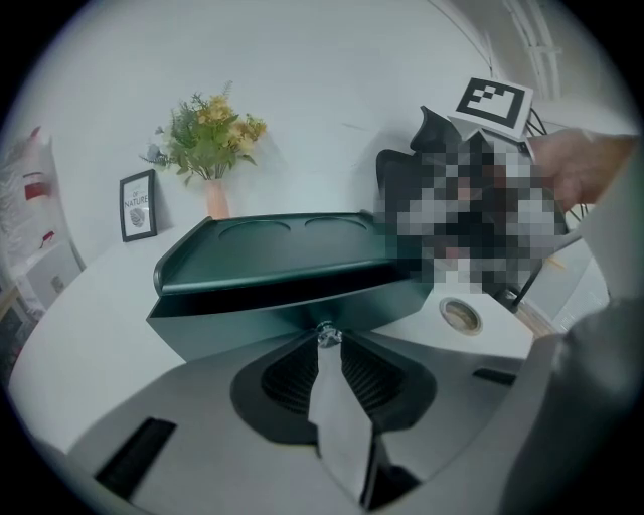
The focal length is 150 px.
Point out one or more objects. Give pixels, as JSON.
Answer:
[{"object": "small metal knob", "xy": [326, 336]}, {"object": "drawer", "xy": [252, 322]}]

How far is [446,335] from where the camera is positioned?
13.1 centimetres

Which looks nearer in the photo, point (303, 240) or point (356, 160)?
point (303, 240)

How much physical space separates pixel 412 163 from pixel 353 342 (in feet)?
2.140

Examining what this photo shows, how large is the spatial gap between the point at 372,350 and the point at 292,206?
490 millimetres

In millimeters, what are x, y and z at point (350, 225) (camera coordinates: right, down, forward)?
(34, -40, 195)

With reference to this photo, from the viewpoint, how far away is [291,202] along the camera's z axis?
0.482 meters

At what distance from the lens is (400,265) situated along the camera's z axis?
5.36 inches

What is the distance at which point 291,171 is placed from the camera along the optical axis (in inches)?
17.04

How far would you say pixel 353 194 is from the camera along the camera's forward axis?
0.540 metres

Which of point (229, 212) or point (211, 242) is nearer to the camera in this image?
point (211, 242)

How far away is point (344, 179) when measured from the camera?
0.501 meters

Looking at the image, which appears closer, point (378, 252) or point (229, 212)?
point (378, 252)

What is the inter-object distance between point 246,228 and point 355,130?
51.0 cm

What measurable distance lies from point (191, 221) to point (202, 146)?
284 millimetres

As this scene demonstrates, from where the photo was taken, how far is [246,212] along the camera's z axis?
444mm

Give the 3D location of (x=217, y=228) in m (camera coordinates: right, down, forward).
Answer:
(-0.132, -0.034, 0.163)

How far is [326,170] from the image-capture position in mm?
465
